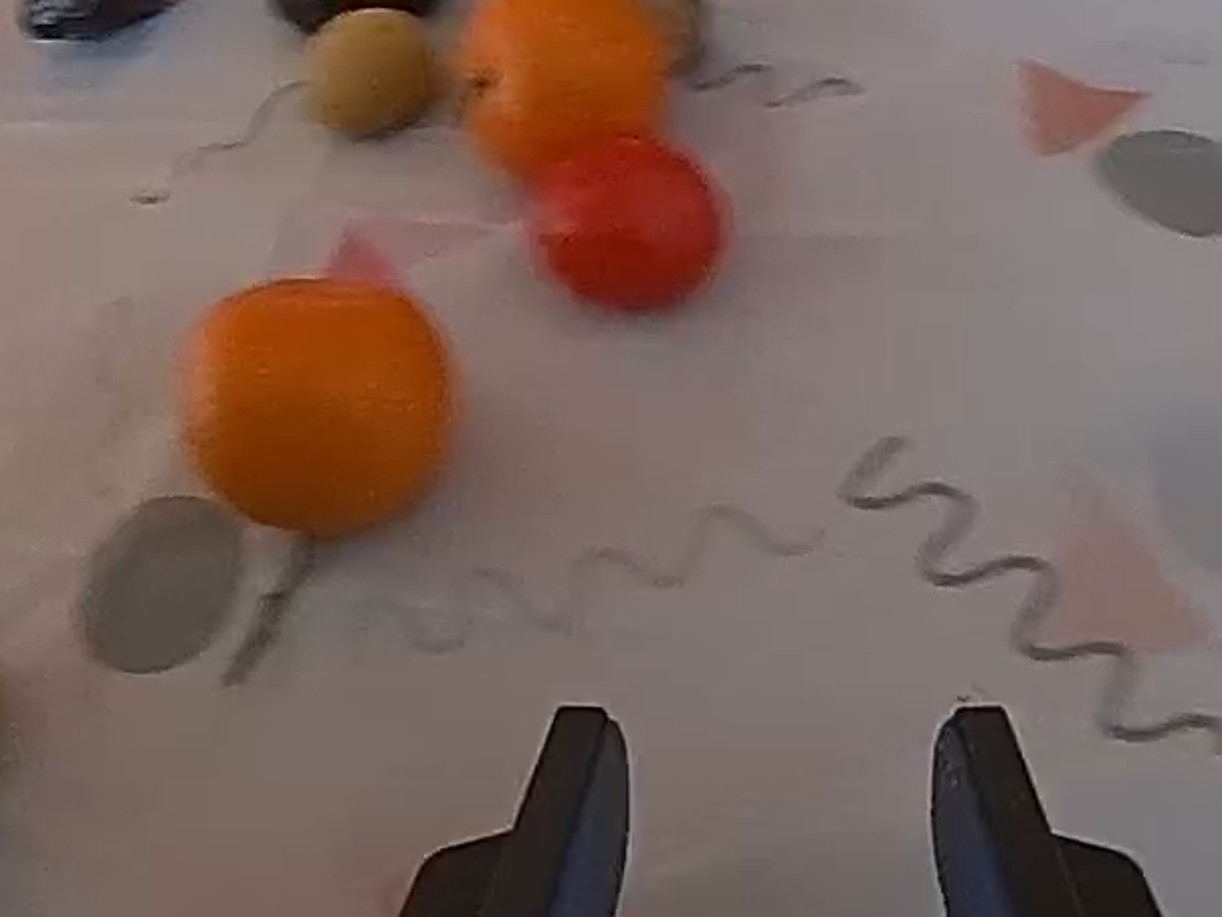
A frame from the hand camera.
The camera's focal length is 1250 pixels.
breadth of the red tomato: 2.9 centimeters
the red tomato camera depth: 19.3 centimeters
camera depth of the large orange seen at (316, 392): 16.0 centimeters
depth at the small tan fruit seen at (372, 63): 22.8 centimeters
